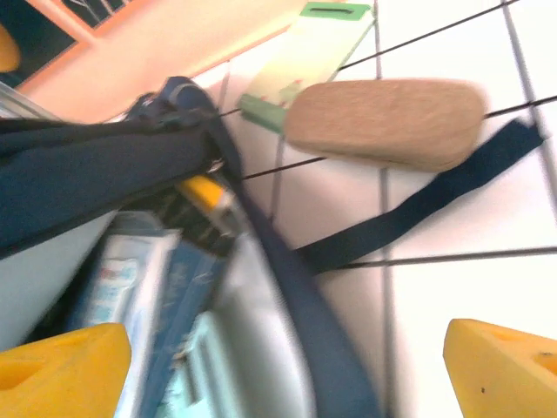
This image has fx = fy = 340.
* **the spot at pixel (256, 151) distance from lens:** 35.7 cm
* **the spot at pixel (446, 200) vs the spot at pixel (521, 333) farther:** the spot at pixel (446, 200)
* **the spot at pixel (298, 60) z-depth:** 35.7 cm
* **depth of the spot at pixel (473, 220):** 21.5 cm
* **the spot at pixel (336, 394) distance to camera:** 17.7 cm
